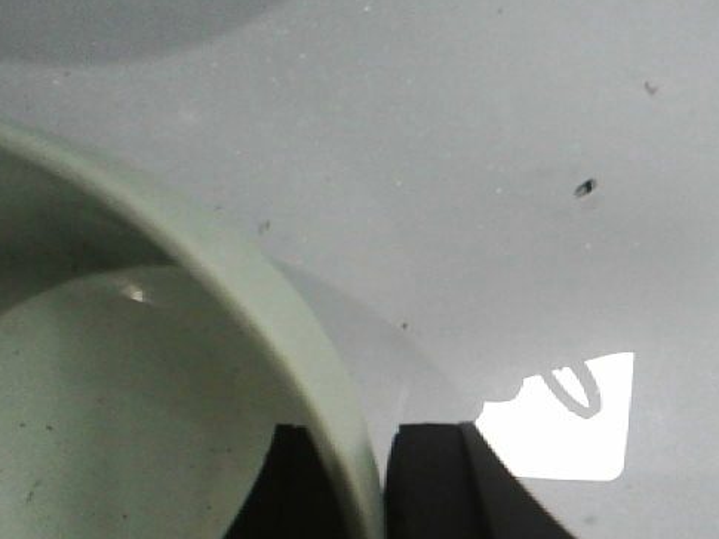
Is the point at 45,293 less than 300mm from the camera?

yes

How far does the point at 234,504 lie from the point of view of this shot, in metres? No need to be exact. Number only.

0.16

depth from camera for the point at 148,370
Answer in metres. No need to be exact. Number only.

0.16

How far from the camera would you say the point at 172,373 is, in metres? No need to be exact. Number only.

0.16

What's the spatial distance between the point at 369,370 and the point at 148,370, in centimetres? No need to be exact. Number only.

5

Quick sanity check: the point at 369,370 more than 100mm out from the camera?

yes

